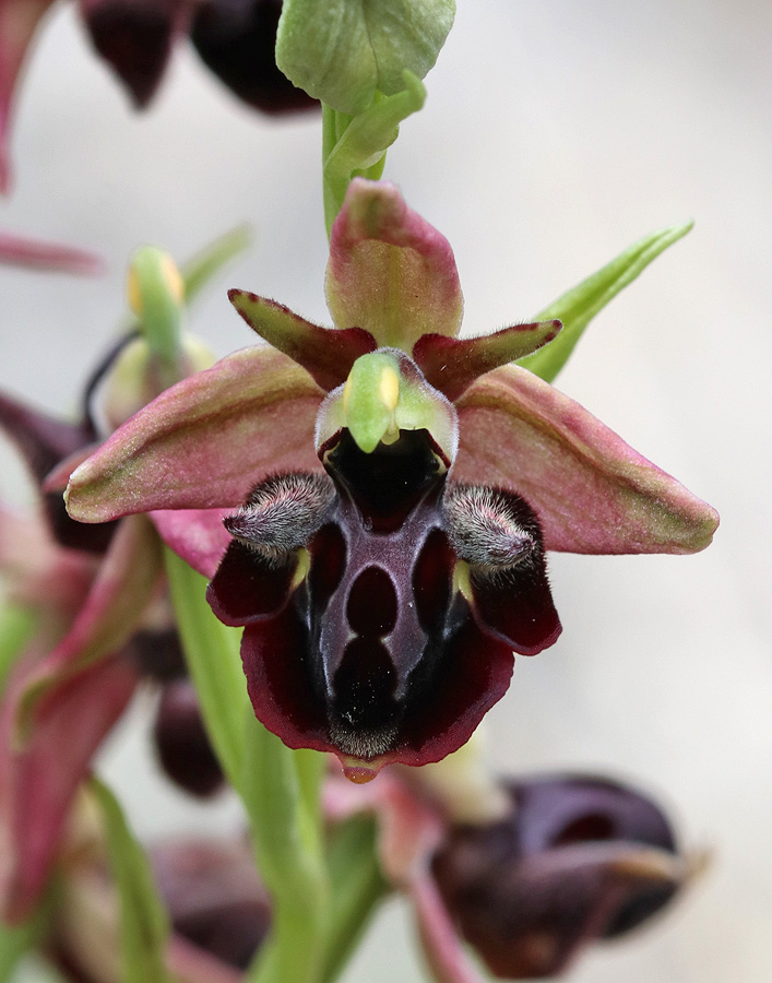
- Can you measure the pink petal at pixel (574, 471) to the flower labellum at pixel (382, 581) in inches?
- 0.4 in
- Tell me the distance between the camera and the pink petal at pixel (574, 471). [inches]
- 3.2 in
- depth of the flower labellum at pixel (382, 581)
[inches]
- 3.1 in
- 2 in: is the spot at (337, 484) farther than that from the camera? Reply YES or NO.
- YES
- Tell me how far it is between the spot at (387, 257) and the spot at (337, 484). [inches]
- 0.4 in
- What's the depth to the spot at (133, 601) in inches?
- 4.0 in
- Distance of the spot at (387, 257) from the lens in inches?
- 3.2 in
- what is distance of the spot at (551, 426) to the camera
[inches]
- 3.2 in
